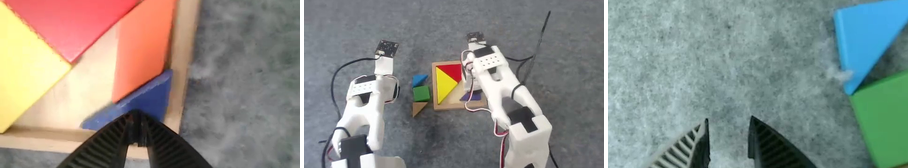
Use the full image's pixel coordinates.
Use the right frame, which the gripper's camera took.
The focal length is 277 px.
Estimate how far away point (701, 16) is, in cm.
12.2
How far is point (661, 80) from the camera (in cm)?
12.8
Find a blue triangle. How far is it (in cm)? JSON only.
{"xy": [870, 35], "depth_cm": 10.7}
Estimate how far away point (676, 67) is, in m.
0.126
